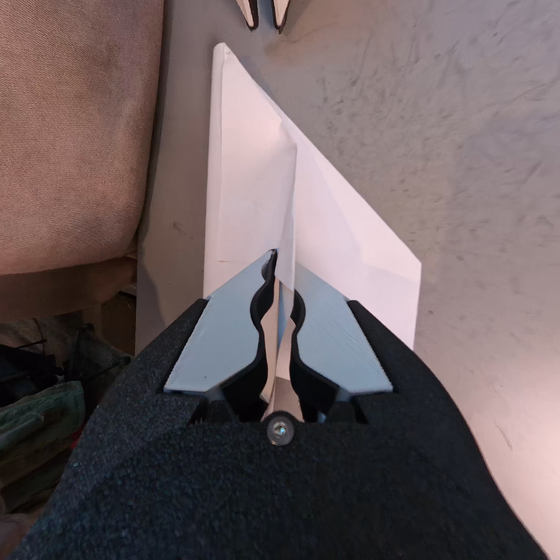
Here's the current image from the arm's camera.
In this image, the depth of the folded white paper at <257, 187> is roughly 16.0 centimetres.
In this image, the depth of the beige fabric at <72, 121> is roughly 16.2 centimetres.
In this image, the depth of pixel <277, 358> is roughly 17.1 centimetres.
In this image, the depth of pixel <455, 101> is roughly 11.1 centimetres.
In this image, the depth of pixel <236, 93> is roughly 15.6 centimetres.
